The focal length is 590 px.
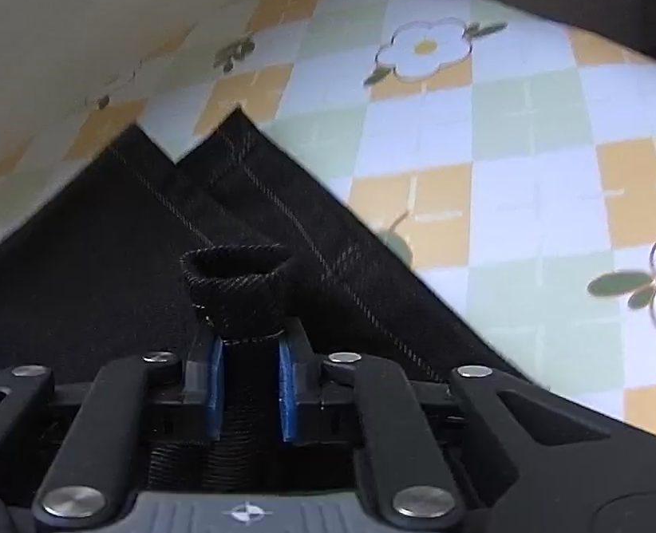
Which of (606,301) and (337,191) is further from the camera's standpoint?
(337,191)

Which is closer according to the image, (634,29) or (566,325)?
(566,325)

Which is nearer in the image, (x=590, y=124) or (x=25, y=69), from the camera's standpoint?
(x=590, y=124)

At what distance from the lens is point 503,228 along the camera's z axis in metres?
0.216

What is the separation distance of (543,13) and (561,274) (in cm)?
58.7

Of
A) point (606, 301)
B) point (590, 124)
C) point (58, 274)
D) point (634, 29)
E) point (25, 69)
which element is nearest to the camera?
point (606, 301)

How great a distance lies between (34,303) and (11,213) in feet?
0.325

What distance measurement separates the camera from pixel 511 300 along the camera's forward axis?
197 mm

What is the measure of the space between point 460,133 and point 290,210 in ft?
0.265

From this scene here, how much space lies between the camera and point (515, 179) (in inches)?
8.98

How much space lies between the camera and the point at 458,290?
0.678 ft

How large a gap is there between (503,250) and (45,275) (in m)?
0.216

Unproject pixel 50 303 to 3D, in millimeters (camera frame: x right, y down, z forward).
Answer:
(-133, 21, 269)

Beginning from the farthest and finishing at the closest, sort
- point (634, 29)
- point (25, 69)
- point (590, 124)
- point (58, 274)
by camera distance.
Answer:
point (634, 29) > point (25, 69) > point (58, 274) > point (590, 124)

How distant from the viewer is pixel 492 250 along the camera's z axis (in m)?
0.212

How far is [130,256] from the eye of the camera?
10.66 inches

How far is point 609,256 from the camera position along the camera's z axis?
19.3 centimetres

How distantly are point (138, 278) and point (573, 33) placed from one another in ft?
0.801

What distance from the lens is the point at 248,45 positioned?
14.42 inches

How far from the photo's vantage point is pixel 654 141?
8.44 inches

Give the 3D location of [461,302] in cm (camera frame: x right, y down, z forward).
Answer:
(4.6, 1.3, 20.4)

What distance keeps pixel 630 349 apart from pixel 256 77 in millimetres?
255

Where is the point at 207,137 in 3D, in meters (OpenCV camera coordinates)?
(-0.062, -0.066, 0.300)
